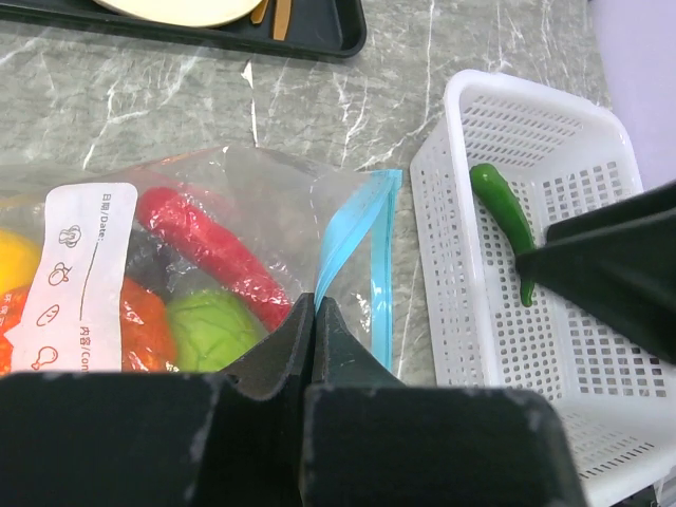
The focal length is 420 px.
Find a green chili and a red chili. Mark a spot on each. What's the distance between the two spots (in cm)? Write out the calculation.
Green chili: at (491, 189), depth: about 43.1 cm
Red chili: at (165, 213), depth: about 24.1 cm
Offset across the image: about 26.6 cm
Depth offset = 43.1 - 24.1 = 19.0 cm
Straight-line distance = sqrt(offset across the image^2 + depth offset^2) = sqrt(26.6^2 + 19.0^2) = 32.7 cm
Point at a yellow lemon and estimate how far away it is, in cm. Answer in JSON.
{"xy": [17, 259], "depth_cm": 21.1}
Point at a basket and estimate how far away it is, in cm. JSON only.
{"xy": [562, 152], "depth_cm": 46.6}
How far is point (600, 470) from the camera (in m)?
0.34
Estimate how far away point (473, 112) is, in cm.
37.4
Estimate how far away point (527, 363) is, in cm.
44.3
